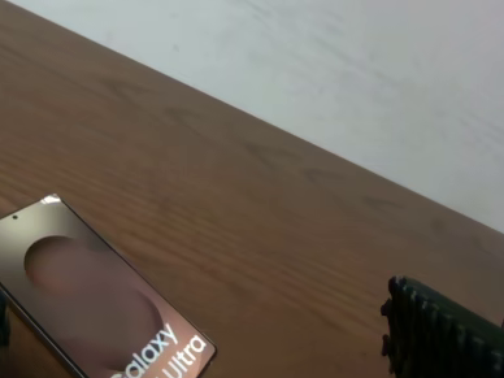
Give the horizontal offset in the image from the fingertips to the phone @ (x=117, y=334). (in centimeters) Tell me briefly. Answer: Probably 5.1 cm to the left.
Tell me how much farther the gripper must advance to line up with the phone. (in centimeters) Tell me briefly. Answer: About 10.7 cm along the axis.
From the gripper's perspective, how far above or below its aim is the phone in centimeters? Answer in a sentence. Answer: It's 13.7 cm down.
